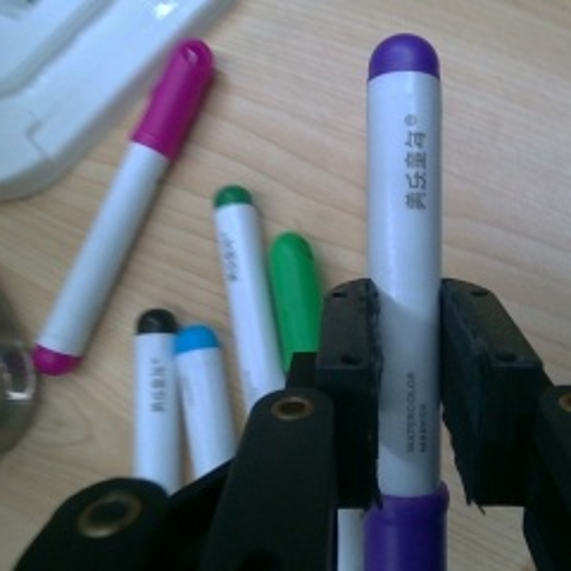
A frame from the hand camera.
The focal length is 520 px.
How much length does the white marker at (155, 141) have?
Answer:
approximately 13.5 cm
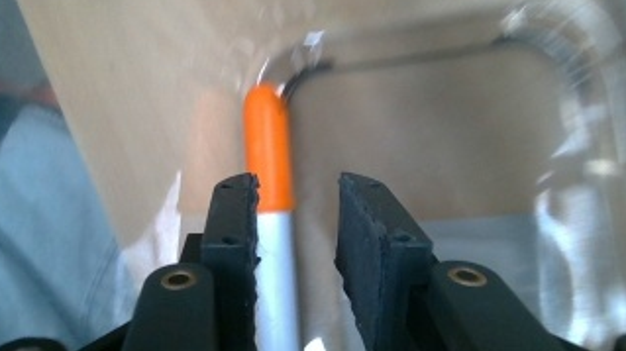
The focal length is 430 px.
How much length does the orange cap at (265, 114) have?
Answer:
approximately 4.5 cm
